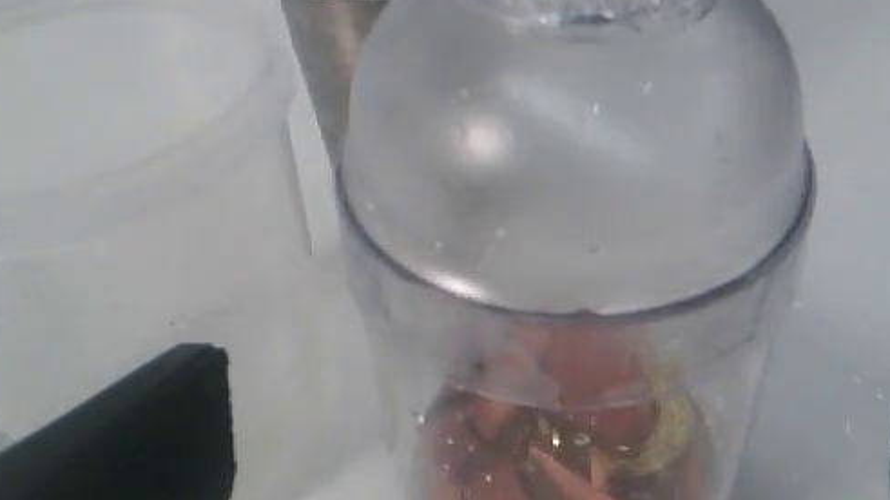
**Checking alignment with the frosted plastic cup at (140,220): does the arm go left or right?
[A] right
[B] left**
[B] left

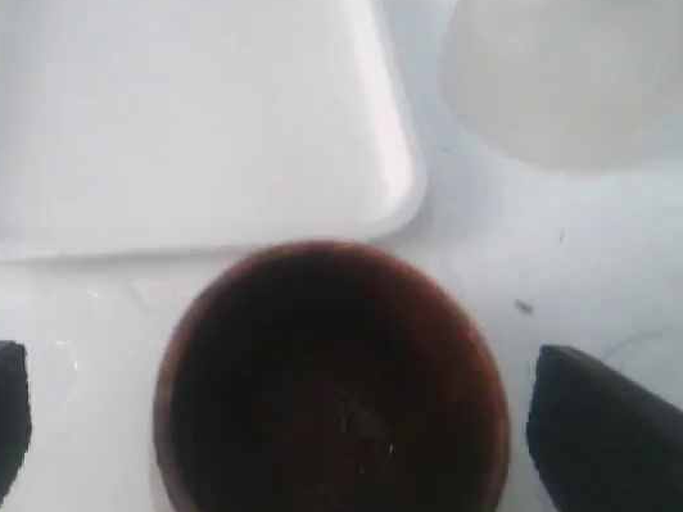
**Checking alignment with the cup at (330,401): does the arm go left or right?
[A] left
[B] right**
[B] right

